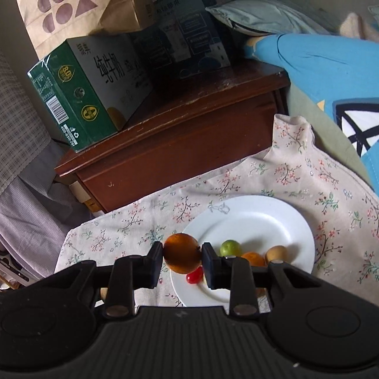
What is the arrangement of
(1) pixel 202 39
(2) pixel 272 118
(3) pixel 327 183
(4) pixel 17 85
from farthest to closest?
1. (4) pixel 17 85
2. (1) pixel 202 39
3. (2) pixel 272 118
4. (3) pixel 327 183

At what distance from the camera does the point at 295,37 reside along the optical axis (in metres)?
0.242

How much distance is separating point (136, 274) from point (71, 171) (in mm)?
390

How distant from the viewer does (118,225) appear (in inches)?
17.70

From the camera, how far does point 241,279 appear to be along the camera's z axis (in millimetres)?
77

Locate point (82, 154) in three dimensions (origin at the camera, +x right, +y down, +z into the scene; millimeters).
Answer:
(-208, -69, 383)

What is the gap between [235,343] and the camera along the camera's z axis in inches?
1.68

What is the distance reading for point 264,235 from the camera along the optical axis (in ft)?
0.976

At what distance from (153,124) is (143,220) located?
7.63 inches

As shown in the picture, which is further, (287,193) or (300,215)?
(287,193)

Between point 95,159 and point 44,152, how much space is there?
37.3 cm

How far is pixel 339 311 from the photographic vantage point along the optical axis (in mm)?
47

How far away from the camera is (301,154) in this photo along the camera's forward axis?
0.354 m

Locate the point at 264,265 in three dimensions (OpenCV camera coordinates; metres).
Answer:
(0.094, 0.093, 0.248)

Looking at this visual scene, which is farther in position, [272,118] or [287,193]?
[272,118]

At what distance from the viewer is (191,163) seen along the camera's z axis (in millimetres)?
433

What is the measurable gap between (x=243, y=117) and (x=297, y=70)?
138 mm

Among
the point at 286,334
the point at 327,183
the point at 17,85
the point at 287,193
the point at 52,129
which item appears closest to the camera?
the point at 286,334

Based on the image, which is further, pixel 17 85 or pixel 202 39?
pixel 17 85

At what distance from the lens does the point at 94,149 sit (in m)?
0.378

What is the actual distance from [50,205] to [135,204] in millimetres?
326

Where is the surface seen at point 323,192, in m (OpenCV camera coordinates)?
(0.217, 0.003, 0.303)

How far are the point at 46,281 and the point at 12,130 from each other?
67.4cm
